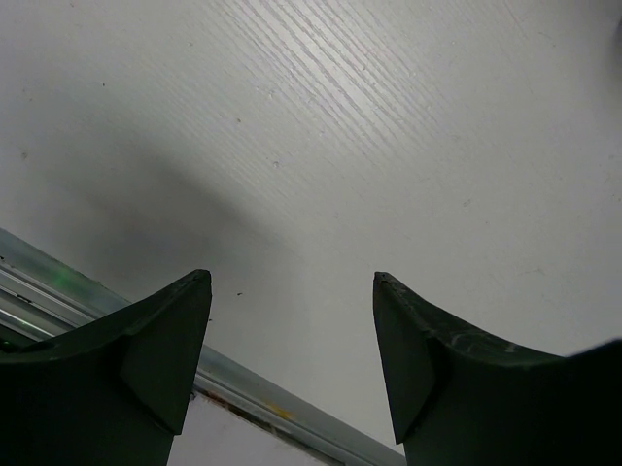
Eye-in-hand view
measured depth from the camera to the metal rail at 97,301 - 24.9 centimetres
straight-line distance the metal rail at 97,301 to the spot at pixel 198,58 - 16.6 centimetres
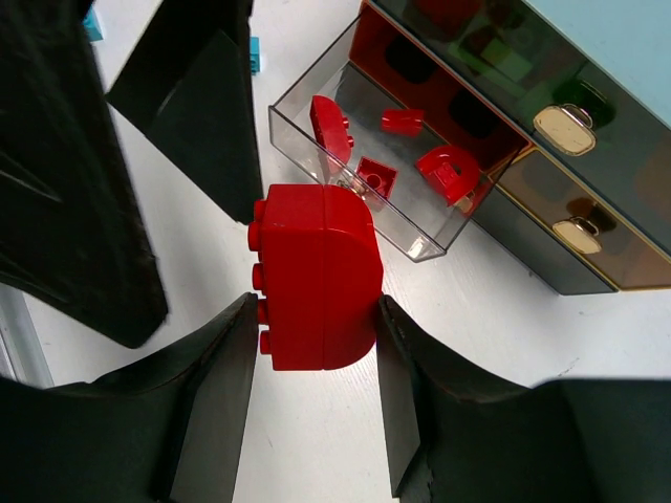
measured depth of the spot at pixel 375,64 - 36.2 centimetres
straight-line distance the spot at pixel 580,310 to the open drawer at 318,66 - 38.3 centimetres
